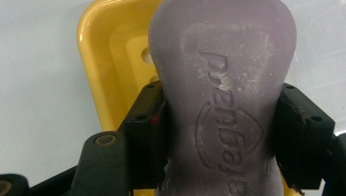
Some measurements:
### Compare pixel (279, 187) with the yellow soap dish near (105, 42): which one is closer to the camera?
Pixel (279, 187).

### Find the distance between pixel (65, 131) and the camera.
16 cm.

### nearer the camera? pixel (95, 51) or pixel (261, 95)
Pixel (261, 95).

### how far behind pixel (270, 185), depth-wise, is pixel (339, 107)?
7 cm.

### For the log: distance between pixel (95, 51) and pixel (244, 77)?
8 cm.

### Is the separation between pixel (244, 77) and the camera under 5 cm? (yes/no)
No.

